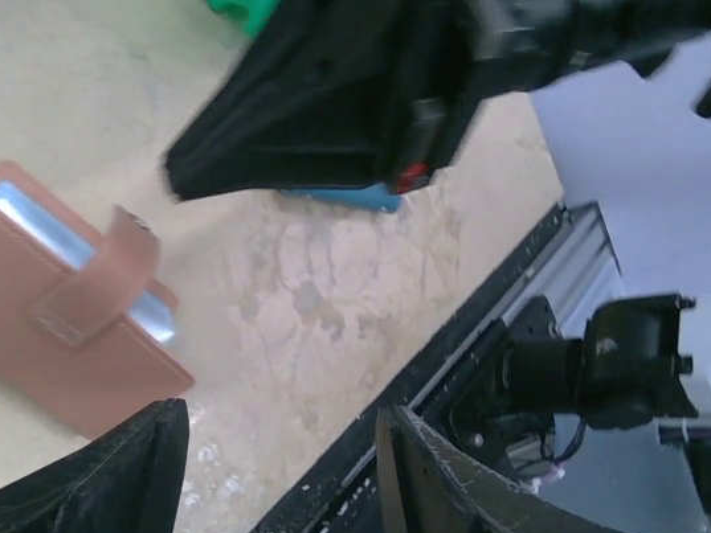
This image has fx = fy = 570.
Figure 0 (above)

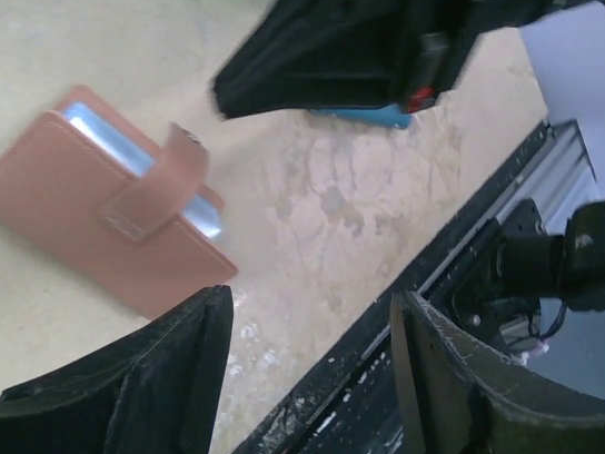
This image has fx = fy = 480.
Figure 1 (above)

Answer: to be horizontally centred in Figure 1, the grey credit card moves right.
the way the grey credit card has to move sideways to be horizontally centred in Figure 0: right.
